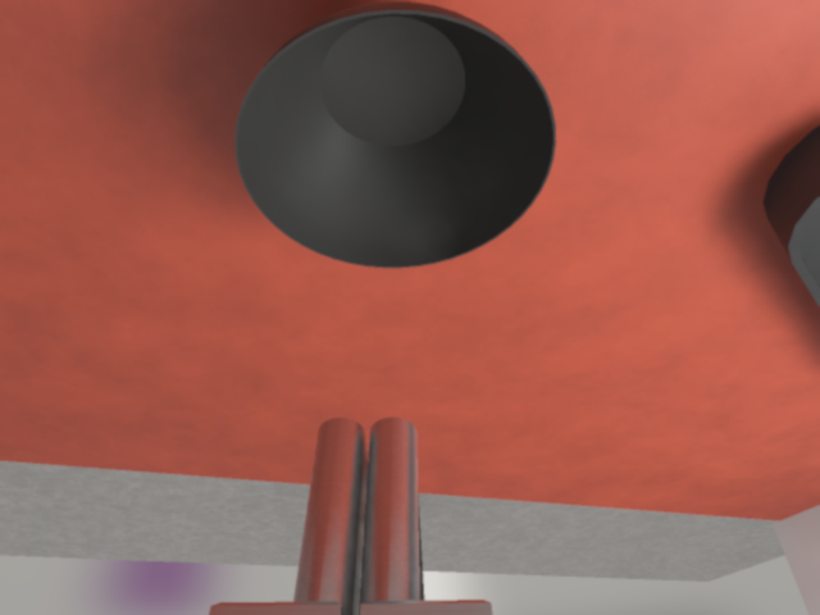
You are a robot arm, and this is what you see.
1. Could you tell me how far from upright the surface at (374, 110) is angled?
90 degrees.
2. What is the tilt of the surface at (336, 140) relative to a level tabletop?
53 degrees.
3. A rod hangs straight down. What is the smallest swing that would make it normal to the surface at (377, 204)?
59 degrees.
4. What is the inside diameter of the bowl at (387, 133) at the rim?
11.6 centimetres.
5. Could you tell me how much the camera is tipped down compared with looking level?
37 degrees.
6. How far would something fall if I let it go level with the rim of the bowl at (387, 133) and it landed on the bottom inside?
5.0 centimetres.
